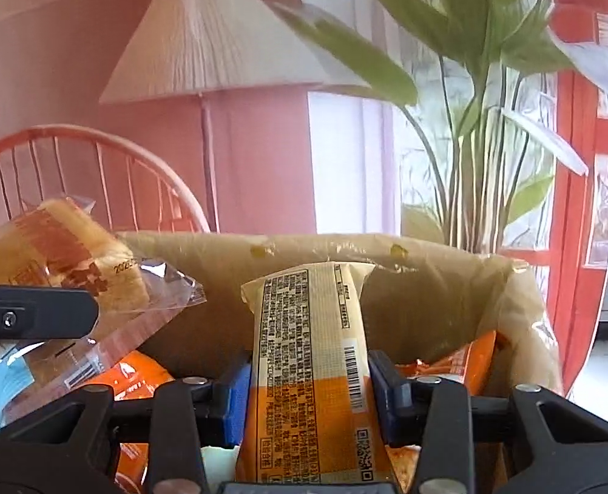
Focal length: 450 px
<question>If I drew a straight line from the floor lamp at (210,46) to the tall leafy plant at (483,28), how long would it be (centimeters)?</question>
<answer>27.8 centimeters.</answer>
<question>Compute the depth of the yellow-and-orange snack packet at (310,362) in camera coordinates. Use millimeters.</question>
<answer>124 millimeters.</answer>
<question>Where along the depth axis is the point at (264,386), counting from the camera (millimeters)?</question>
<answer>119 millimeters.</answer>
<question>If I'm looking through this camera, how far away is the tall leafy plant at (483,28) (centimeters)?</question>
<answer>39.8 centimeters.</answer>
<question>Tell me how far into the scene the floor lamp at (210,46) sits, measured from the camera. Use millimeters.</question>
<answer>414 millimeters.</answer>
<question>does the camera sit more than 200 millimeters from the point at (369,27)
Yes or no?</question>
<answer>Yes.</answer>
